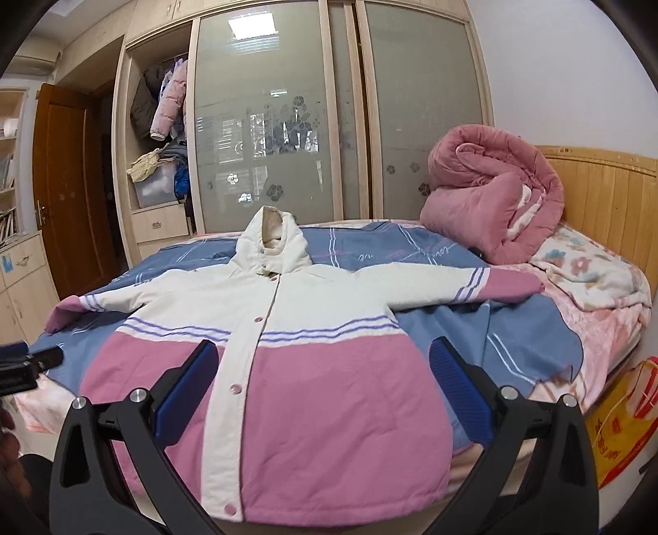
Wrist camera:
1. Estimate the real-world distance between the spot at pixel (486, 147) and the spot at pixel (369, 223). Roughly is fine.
67 cm
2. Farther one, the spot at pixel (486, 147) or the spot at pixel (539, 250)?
the spot at pixel (486, 147)
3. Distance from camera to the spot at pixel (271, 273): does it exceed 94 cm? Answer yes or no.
no
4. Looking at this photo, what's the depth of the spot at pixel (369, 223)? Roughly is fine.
121 cm
